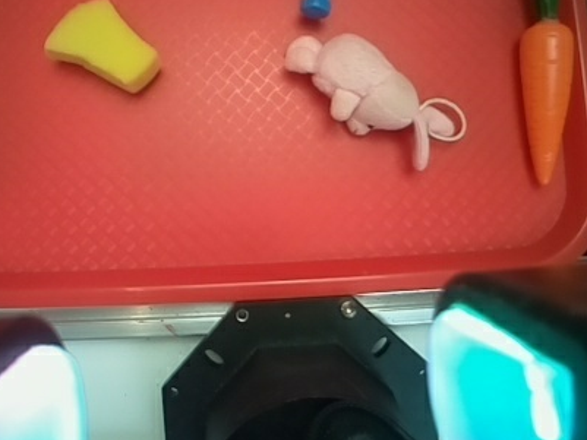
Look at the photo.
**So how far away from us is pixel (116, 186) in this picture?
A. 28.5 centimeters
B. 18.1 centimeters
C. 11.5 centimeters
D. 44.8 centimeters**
A

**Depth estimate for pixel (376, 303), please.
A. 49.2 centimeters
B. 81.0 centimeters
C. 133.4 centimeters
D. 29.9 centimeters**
D

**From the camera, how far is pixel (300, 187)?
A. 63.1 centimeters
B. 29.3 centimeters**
B

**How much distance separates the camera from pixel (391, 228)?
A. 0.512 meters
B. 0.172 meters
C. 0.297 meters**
C

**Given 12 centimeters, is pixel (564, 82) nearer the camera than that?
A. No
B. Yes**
A

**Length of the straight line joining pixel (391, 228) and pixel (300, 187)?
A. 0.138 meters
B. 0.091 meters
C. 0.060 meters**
C

